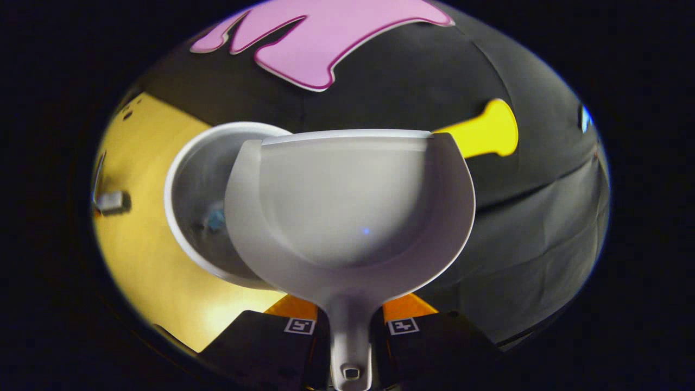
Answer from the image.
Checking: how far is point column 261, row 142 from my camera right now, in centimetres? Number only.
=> 15.2
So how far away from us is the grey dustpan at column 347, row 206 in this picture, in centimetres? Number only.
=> 14.7
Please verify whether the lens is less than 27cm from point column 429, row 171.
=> Yes.
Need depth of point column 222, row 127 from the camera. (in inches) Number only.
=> 5.5
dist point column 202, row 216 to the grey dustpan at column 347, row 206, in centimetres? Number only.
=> 25.4
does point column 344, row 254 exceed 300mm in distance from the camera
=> No.
